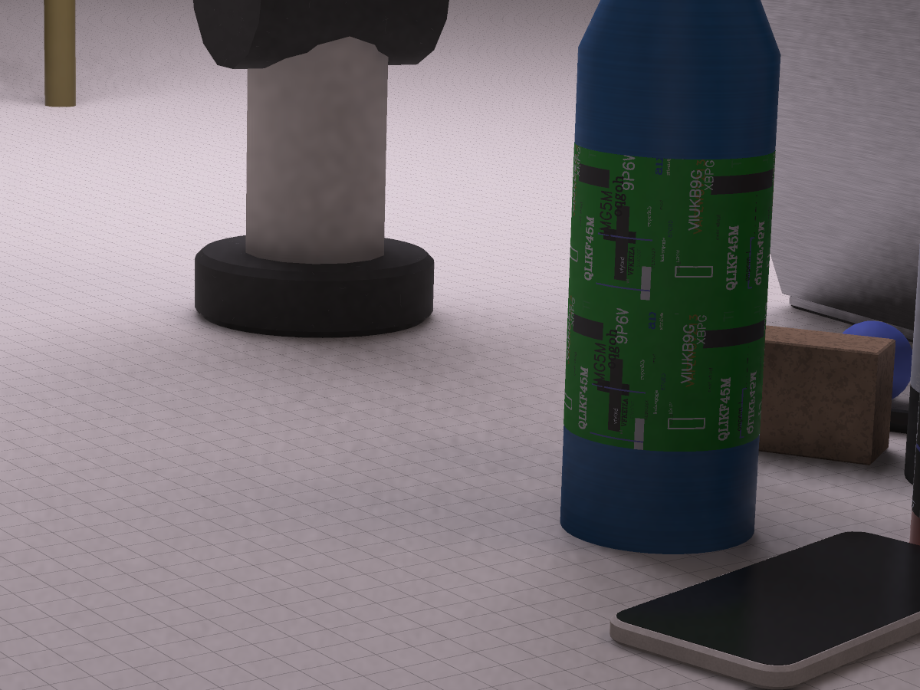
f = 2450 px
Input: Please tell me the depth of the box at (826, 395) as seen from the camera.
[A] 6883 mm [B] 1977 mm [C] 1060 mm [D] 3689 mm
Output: [C] 1060 mm
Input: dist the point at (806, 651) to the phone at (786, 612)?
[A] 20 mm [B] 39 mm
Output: [B] 39 mm
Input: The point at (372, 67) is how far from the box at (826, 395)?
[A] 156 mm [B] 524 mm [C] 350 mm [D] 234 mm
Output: [C] 350 mm
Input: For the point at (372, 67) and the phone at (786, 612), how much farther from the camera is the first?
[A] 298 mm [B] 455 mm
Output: [B] 455 mm
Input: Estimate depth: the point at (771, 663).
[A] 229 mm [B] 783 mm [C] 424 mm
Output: [B] 783 mm
